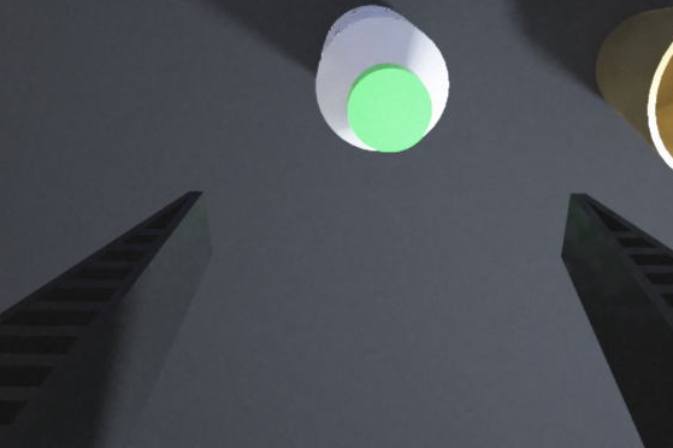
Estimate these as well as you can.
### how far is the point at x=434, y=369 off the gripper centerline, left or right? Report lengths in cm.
Maybe 3.6cm to the right.

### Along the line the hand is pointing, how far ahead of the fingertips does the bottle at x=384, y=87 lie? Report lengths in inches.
2.8in or so.

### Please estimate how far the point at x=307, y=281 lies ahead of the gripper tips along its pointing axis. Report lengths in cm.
Around 19.1cm to go.

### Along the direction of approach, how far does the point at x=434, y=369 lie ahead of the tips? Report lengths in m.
Estimated 0.190m.

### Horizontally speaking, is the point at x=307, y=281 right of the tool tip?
No.

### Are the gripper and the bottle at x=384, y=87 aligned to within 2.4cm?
Yes.

